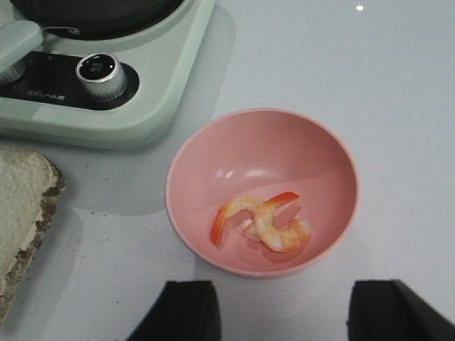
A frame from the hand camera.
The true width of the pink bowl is 13.0 cm.
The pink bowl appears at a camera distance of 34.1 cm.
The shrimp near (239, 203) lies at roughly 33.7 cm from the camera.
